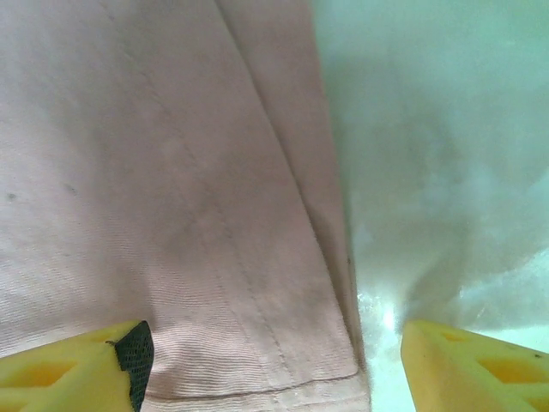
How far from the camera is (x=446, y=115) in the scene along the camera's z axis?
3.10 inches

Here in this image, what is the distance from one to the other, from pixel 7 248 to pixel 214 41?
0.084 meters

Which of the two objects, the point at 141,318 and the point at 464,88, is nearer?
the point at 464,88

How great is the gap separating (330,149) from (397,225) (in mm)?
27

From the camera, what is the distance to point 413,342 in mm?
86

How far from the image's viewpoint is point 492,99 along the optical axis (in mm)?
77

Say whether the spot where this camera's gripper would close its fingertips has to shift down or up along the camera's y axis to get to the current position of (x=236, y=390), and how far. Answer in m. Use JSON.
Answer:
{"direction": "down", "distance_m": 0.019}

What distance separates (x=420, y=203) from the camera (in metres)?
0.086

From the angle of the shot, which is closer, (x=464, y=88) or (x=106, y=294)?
(x=464, y=88)

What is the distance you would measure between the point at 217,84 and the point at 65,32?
0.038m

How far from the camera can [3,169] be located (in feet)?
0.296

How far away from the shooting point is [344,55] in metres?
0.076

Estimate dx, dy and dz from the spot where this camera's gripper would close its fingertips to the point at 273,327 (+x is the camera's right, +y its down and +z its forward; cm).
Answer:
(-0.1, -0.2, 0.3)

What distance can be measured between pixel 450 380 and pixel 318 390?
1.72 inches

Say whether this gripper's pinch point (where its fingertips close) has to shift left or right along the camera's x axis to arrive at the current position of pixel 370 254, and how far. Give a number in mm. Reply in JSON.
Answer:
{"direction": "right", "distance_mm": 25}

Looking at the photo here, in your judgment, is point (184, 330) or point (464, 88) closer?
point (464, 88)

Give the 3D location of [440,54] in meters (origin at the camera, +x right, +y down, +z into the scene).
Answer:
(0.037, -0.035, 0.075)

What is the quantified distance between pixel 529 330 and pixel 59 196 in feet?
0.449

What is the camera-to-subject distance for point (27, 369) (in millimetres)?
69

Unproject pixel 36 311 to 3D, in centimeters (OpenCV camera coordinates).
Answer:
(-7.5, 3.2, 10.4)

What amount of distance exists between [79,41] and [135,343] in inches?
2.95

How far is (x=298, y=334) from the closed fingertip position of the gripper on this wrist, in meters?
0.007

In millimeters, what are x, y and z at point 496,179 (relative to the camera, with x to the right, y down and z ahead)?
(55, -7, 82)

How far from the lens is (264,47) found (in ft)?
0.252

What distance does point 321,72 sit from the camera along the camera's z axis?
0.255 ft
